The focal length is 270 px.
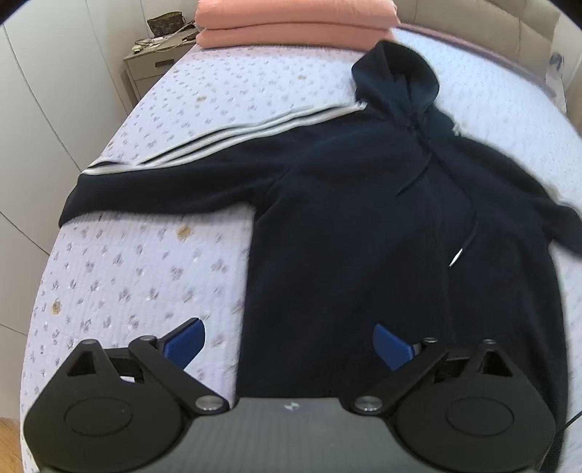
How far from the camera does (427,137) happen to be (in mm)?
391

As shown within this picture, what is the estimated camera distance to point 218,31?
2.016 ft

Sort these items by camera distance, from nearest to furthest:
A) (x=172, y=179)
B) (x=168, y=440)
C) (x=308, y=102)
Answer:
(x=168, y=440) → (x=172, y=179) → (x=308, y=102)

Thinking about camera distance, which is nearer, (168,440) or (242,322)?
(168,440)

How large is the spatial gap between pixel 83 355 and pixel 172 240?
258 millimetres

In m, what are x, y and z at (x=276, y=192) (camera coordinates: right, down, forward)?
(-0.027, -0.082, 0.348)

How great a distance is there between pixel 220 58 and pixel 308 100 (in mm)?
380

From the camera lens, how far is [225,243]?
1.023 ft

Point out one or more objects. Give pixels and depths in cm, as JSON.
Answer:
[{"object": "nightstand", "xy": [152, 62], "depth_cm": 100.9}, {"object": "pale floral quilt", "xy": [138, 262], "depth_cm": 29.2}, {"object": "dark navy hoodie", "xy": [364, 203], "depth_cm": 33.5}]

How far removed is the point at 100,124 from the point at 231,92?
41.61 inches

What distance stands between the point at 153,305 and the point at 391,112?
47.2 centimetres

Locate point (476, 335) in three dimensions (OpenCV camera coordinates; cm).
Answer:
(21.8, 9.8, 26.7)

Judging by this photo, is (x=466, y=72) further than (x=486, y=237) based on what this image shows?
Yes

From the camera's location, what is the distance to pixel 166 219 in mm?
324

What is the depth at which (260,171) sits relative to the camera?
0.358 meters

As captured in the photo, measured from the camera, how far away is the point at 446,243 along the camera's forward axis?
309 mm

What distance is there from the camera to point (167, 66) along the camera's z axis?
3.470ft

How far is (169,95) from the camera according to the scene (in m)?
0.540
